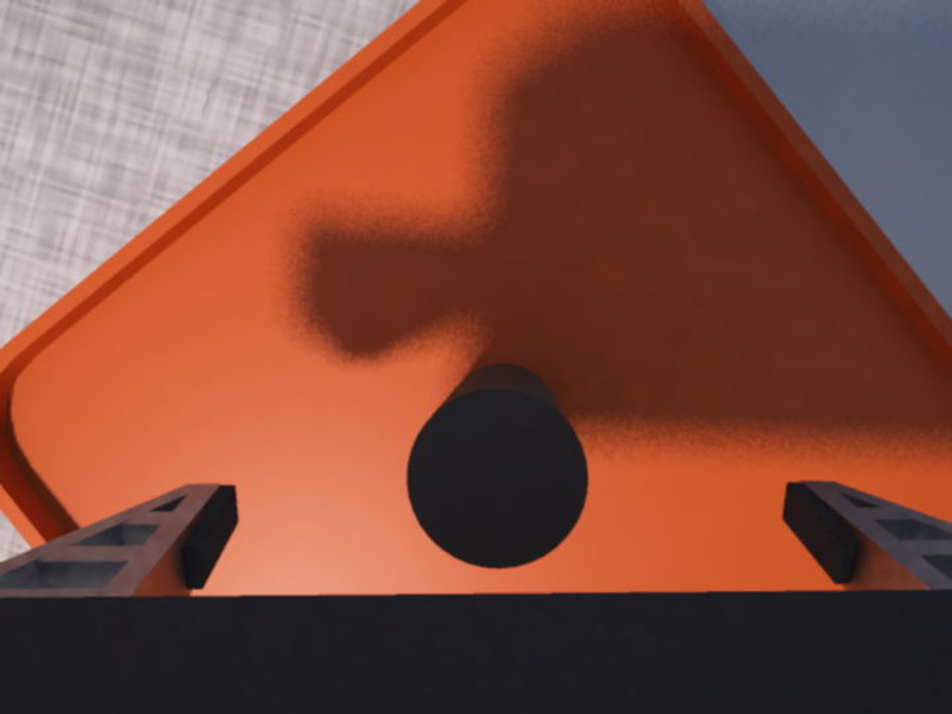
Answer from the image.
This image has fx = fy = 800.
1. Measure how far the cylinder is from the gripper's fingertips. Answer in m.
The gap is 0.022 meters.
2. Estimate the gripper-frame move that brings the fingertips to the tray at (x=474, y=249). Answer in m.
Estimate: 0.005 meters to the left, 0.029 meters up and 0.052 meters forward.
3. How much more must the gripper move forward for its fingers to be level with the point at (x=156, y=360)? Answer in m.
Around 0.051 meters forward.
4. Determine the vertical component, in the gripper camera image, of the point at (x=156, y=360)'s offset from the gripper's pointing line. Answer in m.
It's 0.007 meters up.
5. how far is the point at (x=834, y=187) away from the gripper tips
Answer in m.
0.087 meters.
6. Where does the point at (x=156, y=360) sit laterally compared with the fingertips? Answer in m.
0.070 meters to the left, roughly.
7. How far forward, along the gripper's axis, is the point at (x=637, y=493) from the tips of the jaws? Answer in m.
0.038 meters more.
